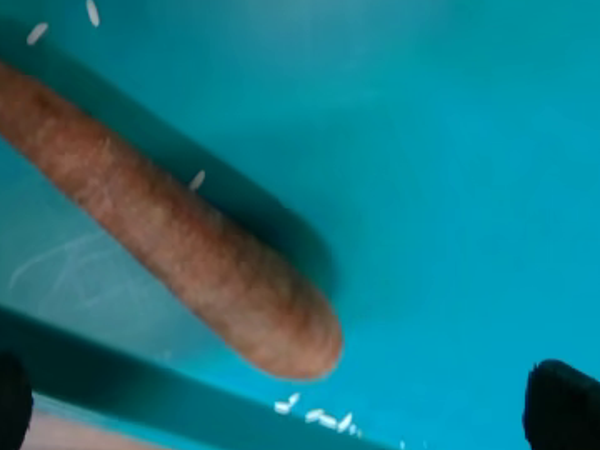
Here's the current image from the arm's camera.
How far forward along the approach axis does the teal tray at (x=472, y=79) sit relative to the gripper's fingertips? No need to be exact. Answer in a sentence.
The teal tray lies ahead of the gripper tips, along the gripper axis, by 3 inches.
Looking at the image, how far left or right of the fingertips is the teal tray? No need to be exact. Answer in a sentence.
The arm's lateral step to align the jaws with the teal tray is 2 inches right.
Which way to the carrot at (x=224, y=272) from the tool tip, left or right? Answer in a sentence.
To bring the tool in line with the carrot, nudge it left.
